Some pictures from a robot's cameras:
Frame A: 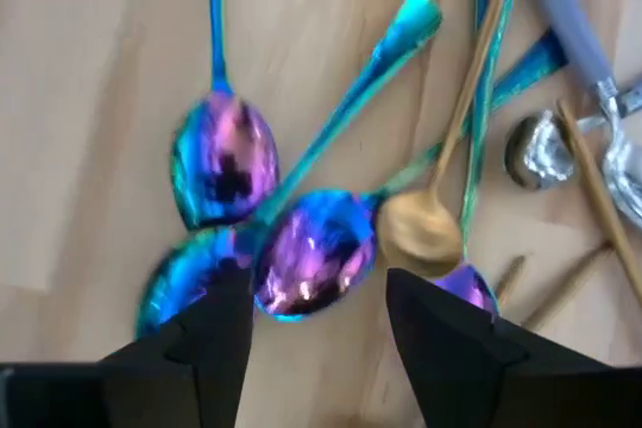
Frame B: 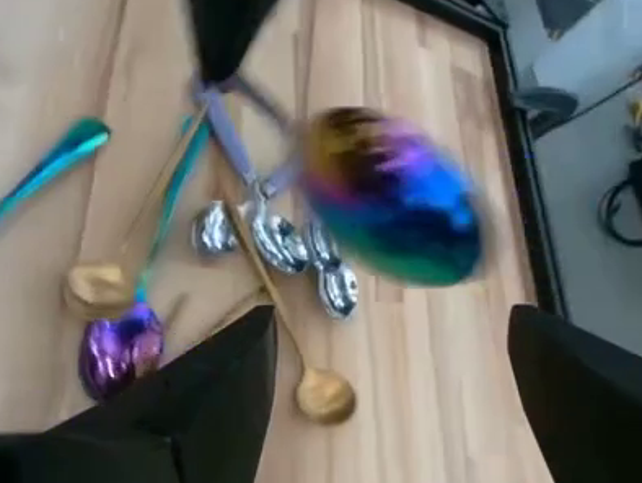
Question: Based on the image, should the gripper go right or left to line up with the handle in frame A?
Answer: Right

